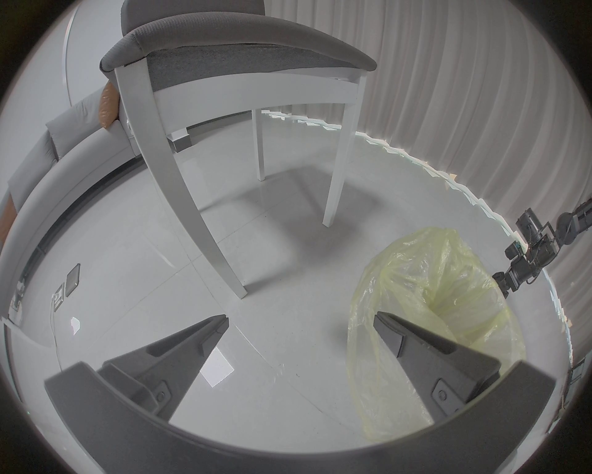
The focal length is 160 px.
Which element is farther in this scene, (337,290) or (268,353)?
(337,290)

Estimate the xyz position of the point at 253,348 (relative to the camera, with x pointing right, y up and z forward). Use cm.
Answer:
(-9.2, -23.5, 29.1)

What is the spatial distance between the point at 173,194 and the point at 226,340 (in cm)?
31.7

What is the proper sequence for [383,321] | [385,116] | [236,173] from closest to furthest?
[383,321] < [236,173] < [385,116]

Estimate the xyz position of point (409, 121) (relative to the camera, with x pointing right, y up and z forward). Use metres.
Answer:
(0.834, 0.861, 0.859)

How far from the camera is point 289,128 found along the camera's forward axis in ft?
4.01

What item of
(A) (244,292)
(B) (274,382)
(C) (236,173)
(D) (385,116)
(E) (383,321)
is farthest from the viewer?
(D) (385,116)

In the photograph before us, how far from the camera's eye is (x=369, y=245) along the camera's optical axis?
1.556ft

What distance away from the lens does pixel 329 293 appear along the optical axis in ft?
1.24

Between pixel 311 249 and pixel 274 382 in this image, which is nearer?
pixel 274 382

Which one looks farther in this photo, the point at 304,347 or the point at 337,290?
the point at 337,290

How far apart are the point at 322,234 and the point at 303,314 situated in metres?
0.25

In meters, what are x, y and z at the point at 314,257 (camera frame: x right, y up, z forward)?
(0.050, -0.054, 0.441)

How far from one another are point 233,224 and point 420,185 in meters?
0.99

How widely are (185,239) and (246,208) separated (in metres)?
0.23

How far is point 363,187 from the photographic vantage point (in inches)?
26.70

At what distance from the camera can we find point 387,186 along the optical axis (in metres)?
0.70

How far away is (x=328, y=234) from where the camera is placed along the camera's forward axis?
19.47 inches

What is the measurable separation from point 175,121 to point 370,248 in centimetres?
51.7

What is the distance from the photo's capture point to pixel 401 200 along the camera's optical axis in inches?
25.14

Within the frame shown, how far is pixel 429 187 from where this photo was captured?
0.76 m

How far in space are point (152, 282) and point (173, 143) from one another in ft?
3.56

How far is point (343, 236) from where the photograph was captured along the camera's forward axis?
1.609 ft
